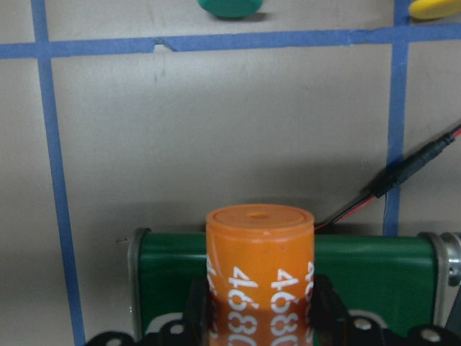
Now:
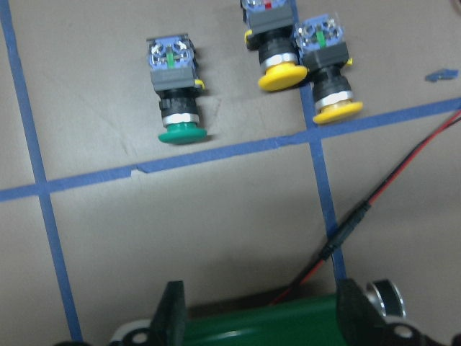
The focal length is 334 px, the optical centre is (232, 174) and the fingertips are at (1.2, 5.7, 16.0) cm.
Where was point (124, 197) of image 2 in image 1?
[141, 78]
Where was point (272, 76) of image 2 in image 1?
out of view
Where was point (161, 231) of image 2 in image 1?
[181, 127]
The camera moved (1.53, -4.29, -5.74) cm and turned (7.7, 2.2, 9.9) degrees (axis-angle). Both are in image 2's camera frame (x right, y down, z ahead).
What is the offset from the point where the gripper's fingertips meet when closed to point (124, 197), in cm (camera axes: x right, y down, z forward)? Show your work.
In image 1: (141, 78)
Lens distortion: small
Without the rotation = (141, 78) rotated by (-7.7, -2.2, -9.9) degrees = (118, 142)
Parallax in y = 142 − 197 = -55 px
Pixels from centre = 142 − 174 = -32 px
Depth = (focal length × move down − pixels from centre × move ahead) / parallax = (334 × (-4.29) − (-32) × (-5.74)) / (-55) = (-1432.86 − 183.68) / (-55) = -1616.54 / (-55) = 29.4 cm
Right of the camera = (x − centre x) × depth / focal length = (124 − 232) × 29.4 / 334 = -9.5 cm
Down from the camera = (y − centre y) × depth / focal length = (197 − 174) × 29.4 / 334 = 2.0 cm
Offset = (right, down, depth) − fingertips = (-9.5, 2.0, 29.4) − (1.2, 5.7, 16.0) = (-10.7, -3.7, 13.4) cm
If I closed now, would that point be between the fingertips? no
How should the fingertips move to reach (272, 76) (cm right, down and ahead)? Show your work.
In image 1: out of view, so can't triangulate
Depth ≈ 24.9 cm
Right of the camera = (x − centre x) × depth / focal length = (272 − 232) × 24.9 / 334 = 3.0 cm
Down from the camera = (y − centre y) × depth / focal length = (76 − 174) × 24.9 / 334 = -7.3 cm
Offset = (right, down, depth) − fingertips = (3.0, -7.3, 24.9) − (1.2, 5.7, 16.0) = (1.8, -13.0, 8.9) cm
If I closed now, would that point be between the fingertips? no
